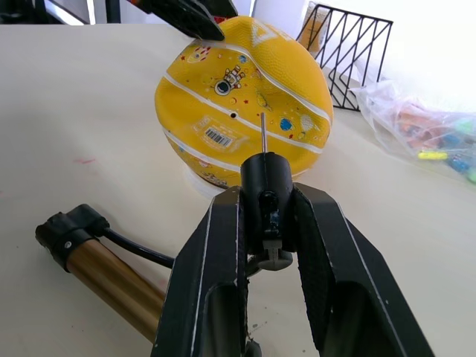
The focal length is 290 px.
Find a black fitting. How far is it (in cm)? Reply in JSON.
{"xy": [265, 193], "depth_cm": 8.9}
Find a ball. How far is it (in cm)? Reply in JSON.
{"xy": [238, 103], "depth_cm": 29.1}
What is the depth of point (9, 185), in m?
0.27
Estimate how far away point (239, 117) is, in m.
0.29
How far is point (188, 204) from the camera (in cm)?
28.8
